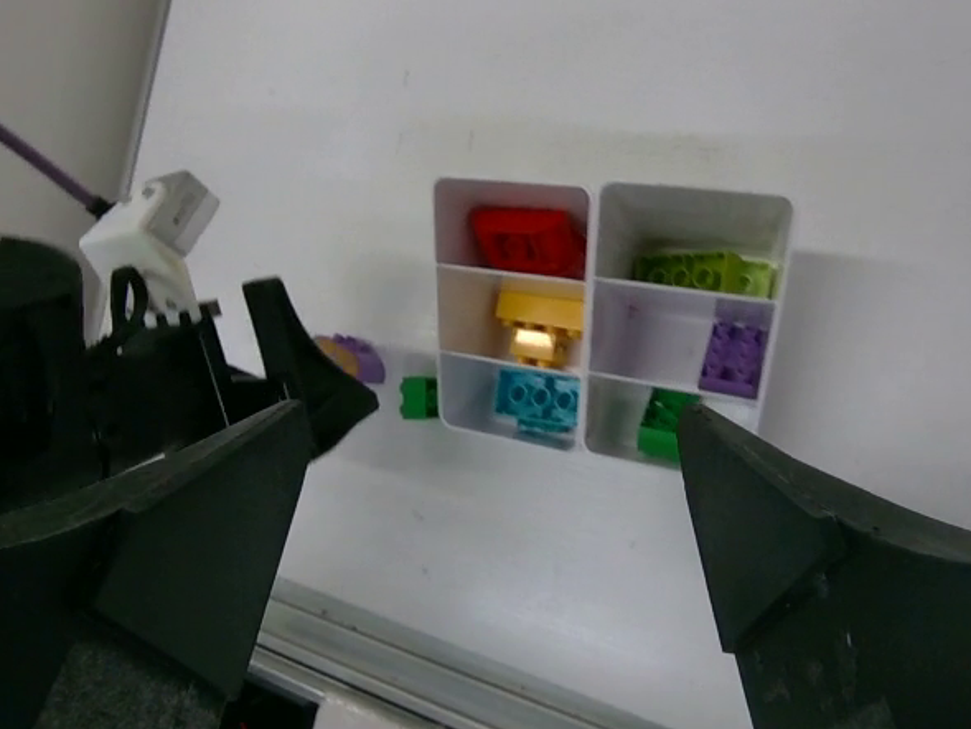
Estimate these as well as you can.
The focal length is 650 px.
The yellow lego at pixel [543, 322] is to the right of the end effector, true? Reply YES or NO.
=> YES
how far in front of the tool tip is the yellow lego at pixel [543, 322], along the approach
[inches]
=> Roughly 8.1 in.
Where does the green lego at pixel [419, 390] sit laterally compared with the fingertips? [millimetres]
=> 65 mm left or so.
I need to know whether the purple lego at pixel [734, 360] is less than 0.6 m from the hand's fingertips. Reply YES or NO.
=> YES
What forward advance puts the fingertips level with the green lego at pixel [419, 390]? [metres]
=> About 0.191 m along the axis.
